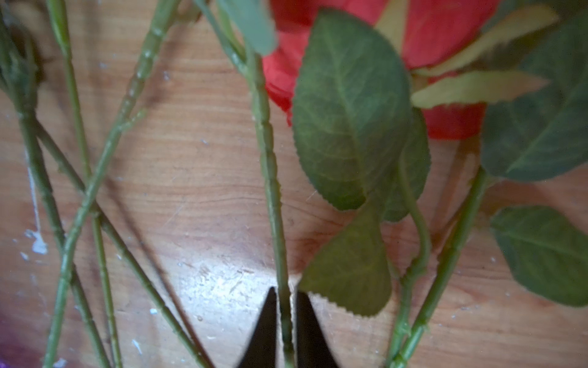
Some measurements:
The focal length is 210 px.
For this image, determine the depth of the spot at x=391, y=340. Use a full sentence.
Answer:
The camera depth at the spot at x=391, y=340 is 108 mm.
does the spot at x=62, y=244 exceed 50 mm in distance from the camera
Answer:
Yes
Judge whether the spot at x=218, y=235 lies more than 50 mm away from the camera.
Answer:
Yes
I'd like to know the distance between the spot at x=218, y=235 and the spot at x=82, y=120. Reply in plain English.
Answer:
Straight-line distance, the spot at x=218, y=235 to the spot at x=82, y=120: 97 mm.
Tell me the distance from the viewpoint to the spot at x=165, y=138. Use a full sentence.
Answer:
Relative to the camera, the spot at x=165, y=138 sits at a depth of 111 mm.
Now find how far the spot at x=75, y=46 is from the spot at x=328, y=100. Use a full sentence.
Answer:
The real-world distance between the spot at x=328, y=100 and the spot at x=75, y=46 is approximately 143 mm.
